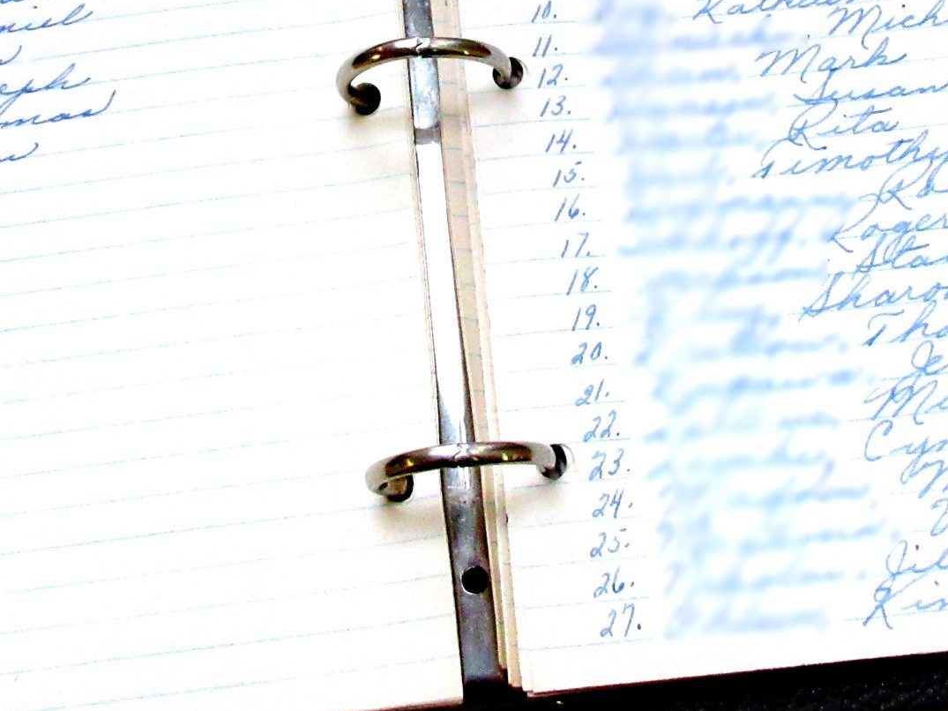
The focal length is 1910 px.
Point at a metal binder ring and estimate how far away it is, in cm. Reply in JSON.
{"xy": [458, 458], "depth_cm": 28.7}
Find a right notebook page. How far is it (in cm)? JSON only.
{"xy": [889, 126], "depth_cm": 31.9}
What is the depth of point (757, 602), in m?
0.290
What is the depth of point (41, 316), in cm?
30.8
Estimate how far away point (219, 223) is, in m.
0.311
